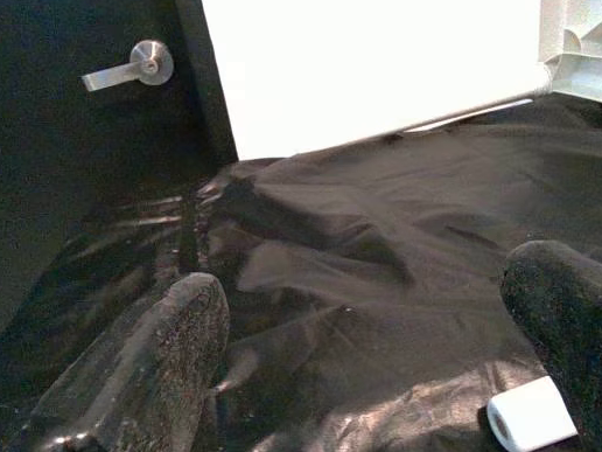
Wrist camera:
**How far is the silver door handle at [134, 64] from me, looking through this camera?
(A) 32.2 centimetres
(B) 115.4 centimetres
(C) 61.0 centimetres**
C

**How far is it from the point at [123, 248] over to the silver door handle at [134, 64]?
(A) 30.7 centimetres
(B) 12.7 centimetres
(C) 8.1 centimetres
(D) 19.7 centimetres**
A

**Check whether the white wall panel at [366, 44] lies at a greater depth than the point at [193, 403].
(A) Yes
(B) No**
A

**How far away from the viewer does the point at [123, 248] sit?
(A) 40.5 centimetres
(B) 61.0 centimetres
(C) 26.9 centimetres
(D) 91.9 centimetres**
A

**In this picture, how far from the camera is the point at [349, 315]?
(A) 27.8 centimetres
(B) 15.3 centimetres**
A

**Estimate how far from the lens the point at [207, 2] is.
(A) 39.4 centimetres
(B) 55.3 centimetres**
B

